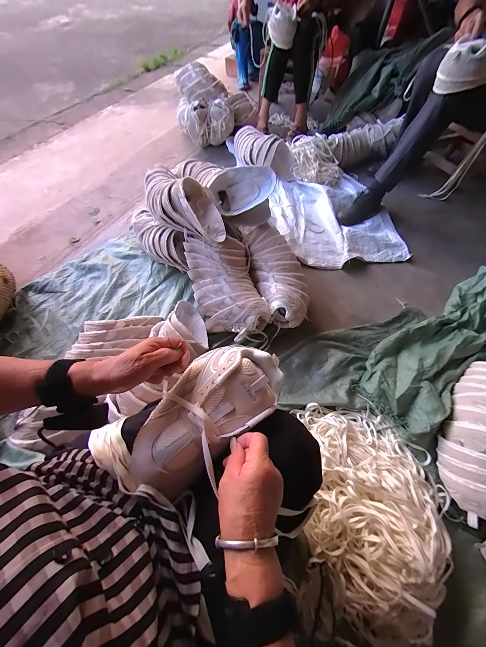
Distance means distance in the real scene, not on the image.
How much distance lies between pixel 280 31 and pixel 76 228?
1482mm

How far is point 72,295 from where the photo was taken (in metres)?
0.965

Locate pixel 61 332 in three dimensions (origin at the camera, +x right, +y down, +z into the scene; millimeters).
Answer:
(-657, 31, 866)

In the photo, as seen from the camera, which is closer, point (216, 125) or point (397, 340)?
point (397, 340)

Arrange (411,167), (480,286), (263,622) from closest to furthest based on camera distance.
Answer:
(263,622), (480,286), (411,167)

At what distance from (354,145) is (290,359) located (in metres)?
1.332

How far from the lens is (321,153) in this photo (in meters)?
1.317

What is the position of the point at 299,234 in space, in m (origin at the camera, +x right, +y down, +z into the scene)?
(0.270, -0.425, 1.141)

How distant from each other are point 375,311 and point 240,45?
2468 millimetres

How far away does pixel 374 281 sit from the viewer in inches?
39.98

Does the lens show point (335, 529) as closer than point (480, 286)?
Yes

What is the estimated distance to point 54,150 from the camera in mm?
1597

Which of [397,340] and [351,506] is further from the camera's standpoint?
[397,340]

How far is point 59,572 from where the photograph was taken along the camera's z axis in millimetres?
163

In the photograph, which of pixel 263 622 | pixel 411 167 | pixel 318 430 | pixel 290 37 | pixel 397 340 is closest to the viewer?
pixel 263 622

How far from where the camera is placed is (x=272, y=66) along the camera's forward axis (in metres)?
1.402

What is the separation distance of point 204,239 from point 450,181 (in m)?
1.377

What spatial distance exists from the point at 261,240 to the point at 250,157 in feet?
2.497

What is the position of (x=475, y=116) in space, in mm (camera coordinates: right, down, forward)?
(1153, -1026, 1184)

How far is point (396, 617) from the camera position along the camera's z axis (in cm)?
47.5

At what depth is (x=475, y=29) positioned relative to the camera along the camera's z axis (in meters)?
0.846

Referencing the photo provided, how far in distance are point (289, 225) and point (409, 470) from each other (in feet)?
3.452

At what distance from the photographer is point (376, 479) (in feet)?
1.768
